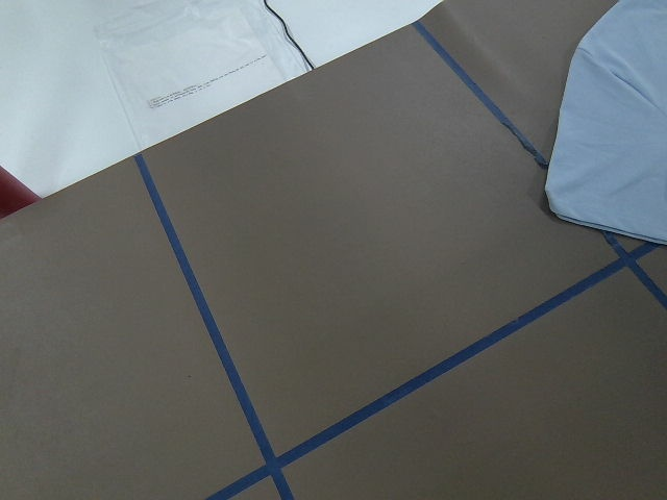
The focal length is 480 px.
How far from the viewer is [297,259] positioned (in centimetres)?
52.3

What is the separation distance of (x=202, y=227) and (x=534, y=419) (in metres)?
0.392

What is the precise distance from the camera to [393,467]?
0.433 metres

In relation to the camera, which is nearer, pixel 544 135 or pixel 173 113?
pixel 544 135

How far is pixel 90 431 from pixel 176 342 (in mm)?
115

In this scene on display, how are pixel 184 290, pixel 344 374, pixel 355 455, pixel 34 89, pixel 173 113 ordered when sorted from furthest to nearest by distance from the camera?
pixel 34 89
pixel 173 113
pixel 184 290
pixel 344 374
pixel 355 455

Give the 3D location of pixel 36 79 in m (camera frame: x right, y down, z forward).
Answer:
(-0.501, -0.293, 0.815)

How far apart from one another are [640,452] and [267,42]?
0.748m

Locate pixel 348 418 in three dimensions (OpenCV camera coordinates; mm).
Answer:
(14, 155, 453)

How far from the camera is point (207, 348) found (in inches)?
19.38

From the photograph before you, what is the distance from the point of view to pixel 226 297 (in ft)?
1.682

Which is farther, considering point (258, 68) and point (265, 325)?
point (258, 68)

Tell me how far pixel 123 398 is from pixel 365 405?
0.239 m

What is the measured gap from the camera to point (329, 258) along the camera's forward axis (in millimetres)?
520

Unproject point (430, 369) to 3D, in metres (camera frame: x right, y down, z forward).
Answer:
(0.093, 0.112, 0.464)

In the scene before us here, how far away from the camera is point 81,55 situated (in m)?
0.827

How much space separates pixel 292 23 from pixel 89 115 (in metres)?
0.364

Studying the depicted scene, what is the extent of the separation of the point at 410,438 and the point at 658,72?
52.1 cm

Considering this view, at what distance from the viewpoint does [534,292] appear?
48.5cm

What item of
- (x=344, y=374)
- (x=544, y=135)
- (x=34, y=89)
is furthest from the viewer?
(x=34, y=89)

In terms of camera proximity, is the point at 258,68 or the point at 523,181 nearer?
the point at 523,181

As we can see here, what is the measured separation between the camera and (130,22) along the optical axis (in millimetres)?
848

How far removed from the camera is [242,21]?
2.703 ft
